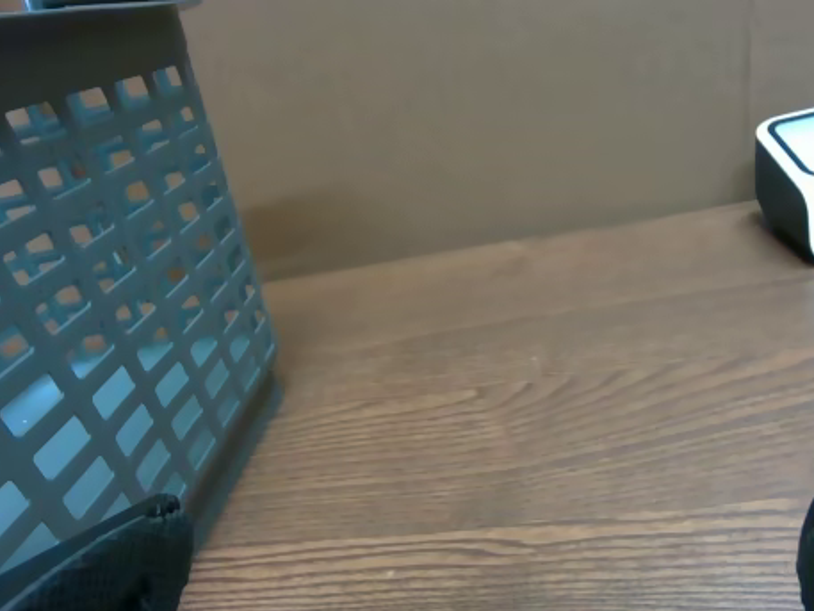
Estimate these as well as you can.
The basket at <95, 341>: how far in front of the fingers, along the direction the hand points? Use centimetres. Approximately 16.9 centimetres
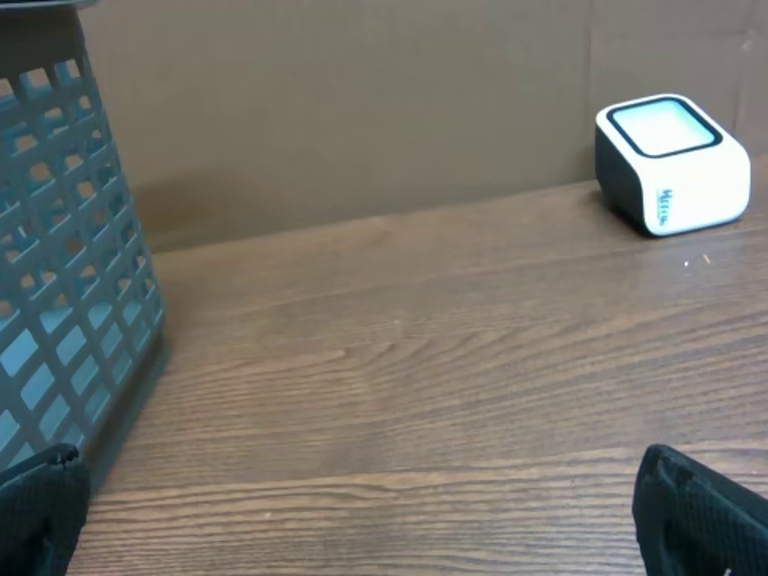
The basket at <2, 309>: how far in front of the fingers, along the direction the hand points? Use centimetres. Approximately 15.6 centimetres
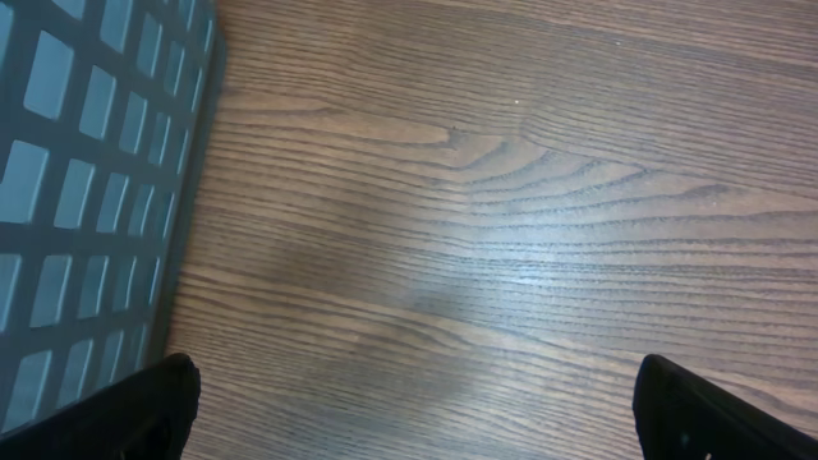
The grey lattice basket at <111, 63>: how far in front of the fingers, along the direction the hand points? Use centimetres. Approximately 10.4 centimetres
